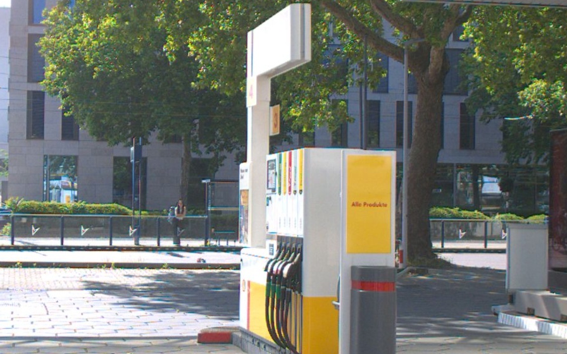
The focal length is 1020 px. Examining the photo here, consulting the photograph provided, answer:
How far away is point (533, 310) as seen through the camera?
13998 mm

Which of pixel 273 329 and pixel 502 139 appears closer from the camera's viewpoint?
pixel 273 329

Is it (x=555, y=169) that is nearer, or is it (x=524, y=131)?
(x=555, y=169)

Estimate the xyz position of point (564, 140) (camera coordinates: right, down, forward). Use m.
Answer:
(3.63, -0.46, 13.83)

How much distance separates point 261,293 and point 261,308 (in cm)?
14

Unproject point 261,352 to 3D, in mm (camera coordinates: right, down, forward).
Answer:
(-225, 1637, 10026)

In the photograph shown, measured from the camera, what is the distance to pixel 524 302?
46.5 ft

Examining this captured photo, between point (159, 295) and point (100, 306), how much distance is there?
8.16ft

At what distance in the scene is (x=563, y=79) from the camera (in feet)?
74.9

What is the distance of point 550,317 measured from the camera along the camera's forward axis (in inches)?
530

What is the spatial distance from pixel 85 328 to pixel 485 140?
230 feet

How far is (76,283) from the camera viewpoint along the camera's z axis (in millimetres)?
20025

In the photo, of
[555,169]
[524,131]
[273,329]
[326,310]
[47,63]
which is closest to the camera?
[326,310]

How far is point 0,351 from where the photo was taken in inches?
406

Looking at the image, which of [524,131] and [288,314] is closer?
[288,314]

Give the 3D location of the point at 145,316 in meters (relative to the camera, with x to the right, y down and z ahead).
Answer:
(-1.94, 1.88, 14.26)

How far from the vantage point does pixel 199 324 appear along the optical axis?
13.3 m

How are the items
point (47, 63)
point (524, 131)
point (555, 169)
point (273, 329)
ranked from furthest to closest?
point (524, 131) → point (47, 63) → point (555, 169) → point (273, 329)

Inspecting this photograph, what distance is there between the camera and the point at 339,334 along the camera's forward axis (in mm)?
8628

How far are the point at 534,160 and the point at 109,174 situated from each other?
29061 mm

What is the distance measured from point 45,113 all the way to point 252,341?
211 feet

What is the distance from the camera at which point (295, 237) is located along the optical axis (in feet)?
29.9

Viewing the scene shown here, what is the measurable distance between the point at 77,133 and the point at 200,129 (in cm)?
1534
